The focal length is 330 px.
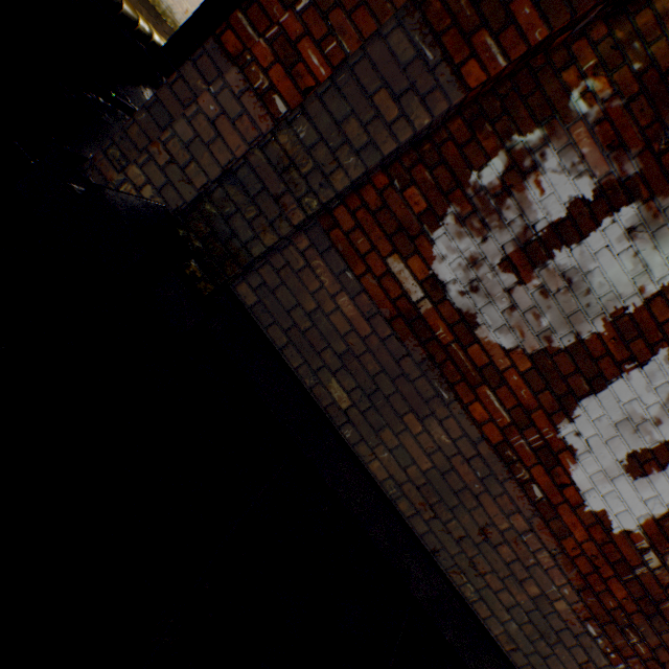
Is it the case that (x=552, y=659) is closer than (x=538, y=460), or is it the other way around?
(x=538, y=460)

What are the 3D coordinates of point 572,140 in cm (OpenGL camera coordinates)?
(121, 99, -170)

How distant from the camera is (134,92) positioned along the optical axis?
17.6ft

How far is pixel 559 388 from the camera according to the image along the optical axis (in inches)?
77.1

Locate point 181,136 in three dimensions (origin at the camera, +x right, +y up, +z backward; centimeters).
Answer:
(-83, 107, -180)

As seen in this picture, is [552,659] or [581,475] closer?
[581,475]

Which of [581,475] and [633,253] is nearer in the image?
[633,253]

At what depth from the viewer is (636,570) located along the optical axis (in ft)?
7.01

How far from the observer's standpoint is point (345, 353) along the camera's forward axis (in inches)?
80.9

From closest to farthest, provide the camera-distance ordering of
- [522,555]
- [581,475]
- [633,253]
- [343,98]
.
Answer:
[343,98]
[633,253]
[581,475]
[522,555]

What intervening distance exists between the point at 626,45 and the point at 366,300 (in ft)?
5.68

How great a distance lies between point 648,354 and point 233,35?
2.89 m

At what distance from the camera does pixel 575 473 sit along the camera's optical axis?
2.05 meters

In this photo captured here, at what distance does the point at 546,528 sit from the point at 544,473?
396 millimetres

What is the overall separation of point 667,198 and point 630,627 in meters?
2.71

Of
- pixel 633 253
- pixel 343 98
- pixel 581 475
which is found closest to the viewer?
pixel 343 98

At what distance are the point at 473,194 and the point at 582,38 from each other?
835 millimetres

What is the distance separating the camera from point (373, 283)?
1.95 metres

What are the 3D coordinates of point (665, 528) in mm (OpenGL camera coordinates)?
(2038, -1194, -2061)

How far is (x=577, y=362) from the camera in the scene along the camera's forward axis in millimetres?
1918

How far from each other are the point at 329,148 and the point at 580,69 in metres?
1.29

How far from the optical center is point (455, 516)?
2197 mm

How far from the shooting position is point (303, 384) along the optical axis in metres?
2.12
